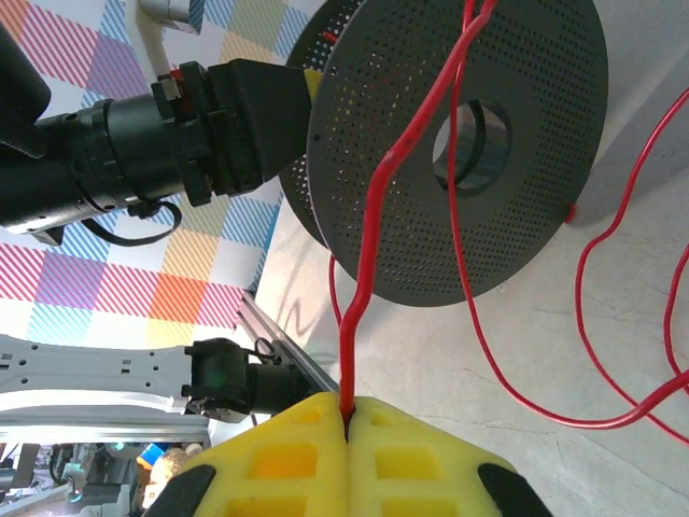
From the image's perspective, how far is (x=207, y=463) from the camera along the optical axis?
0.065 metres

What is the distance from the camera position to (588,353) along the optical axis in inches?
10.17

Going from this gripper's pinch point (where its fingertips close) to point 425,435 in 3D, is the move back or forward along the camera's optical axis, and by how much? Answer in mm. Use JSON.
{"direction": "back", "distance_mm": 21}

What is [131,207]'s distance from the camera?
9.29 inches

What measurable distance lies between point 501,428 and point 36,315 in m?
0.726

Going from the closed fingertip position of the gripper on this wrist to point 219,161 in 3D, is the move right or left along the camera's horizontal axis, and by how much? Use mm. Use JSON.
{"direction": "left", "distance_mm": 62}

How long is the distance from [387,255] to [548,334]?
5.41 inches

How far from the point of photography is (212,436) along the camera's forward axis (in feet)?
2.651

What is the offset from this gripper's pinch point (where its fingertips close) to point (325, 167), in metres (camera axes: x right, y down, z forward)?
(-0.008, -0.077, 0.099)

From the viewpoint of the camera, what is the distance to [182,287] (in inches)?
30.89

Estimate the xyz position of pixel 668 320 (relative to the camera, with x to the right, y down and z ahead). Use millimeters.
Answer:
(178, 33, 227)

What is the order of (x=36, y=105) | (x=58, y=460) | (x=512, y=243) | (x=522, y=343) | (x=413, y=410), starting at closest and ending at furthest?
(x=36, y=105)
(x=512, y=243)
(x=522, y=343)
(x=413, y=410)
(x=58, y=460)

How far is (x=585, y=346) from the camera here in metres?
0.261

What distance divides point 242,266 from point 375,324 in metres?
0.444

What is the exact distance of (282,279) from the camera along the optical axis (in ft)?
2.268

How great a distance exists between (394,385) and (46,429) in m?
0.573

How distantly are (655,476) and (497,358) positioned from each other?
11.3 cm

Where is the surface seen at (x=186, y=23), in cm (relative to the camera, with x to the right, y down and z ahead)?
(-7.9, -12.2, 21.6)

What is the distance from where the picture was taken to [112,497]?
4.101 feet

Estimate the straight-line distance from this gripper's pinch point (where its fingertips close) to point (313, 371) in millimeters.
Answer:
462

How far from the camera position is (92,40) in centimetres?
63.7

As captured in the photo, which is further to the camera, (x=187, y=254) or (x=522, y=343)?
(x=187, y=254)

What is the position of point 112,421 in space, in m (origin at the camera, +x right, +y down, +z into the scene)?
(-0.391, 0.279, 0.723)

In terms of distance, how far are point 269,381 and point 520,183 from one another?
0.390 metres

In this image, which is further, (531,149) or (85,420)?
(85,420)

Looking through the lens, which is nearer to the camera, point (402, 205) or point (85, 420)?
point (402, 205)

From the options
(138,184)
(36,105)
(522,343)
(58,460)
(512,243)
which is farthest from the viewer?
(58,460)
